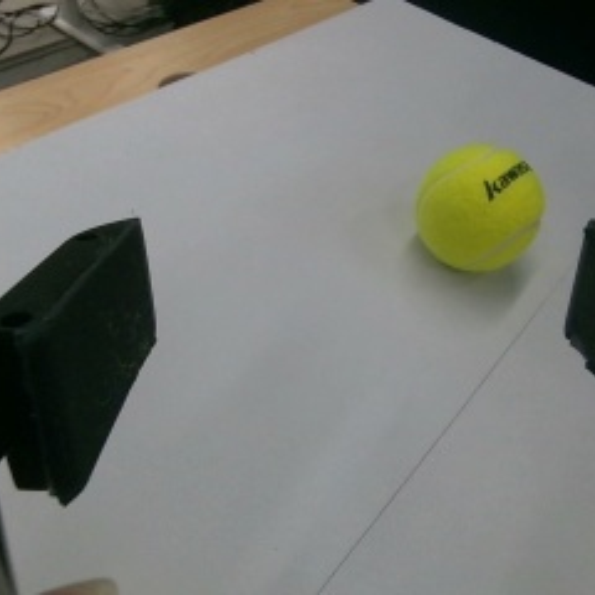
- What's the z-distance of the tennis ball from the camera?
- That's 25.6 cm.
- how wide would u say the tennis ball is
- Around 6.2 cm, I'd say.
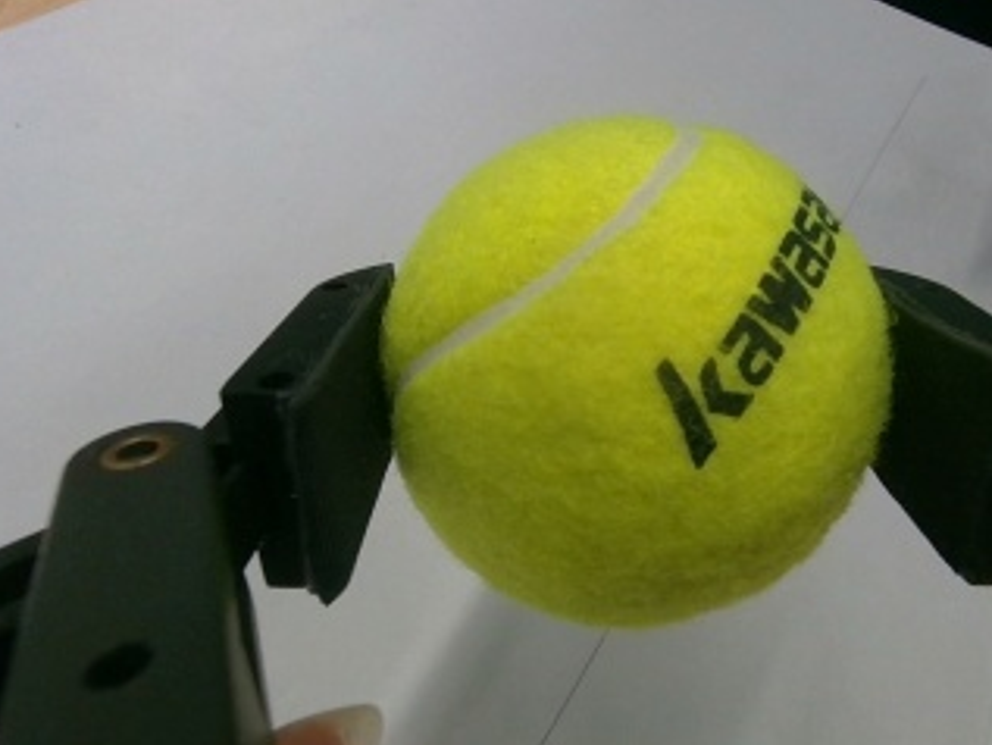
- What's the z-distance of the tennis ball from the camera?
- That's 7.4 cm.
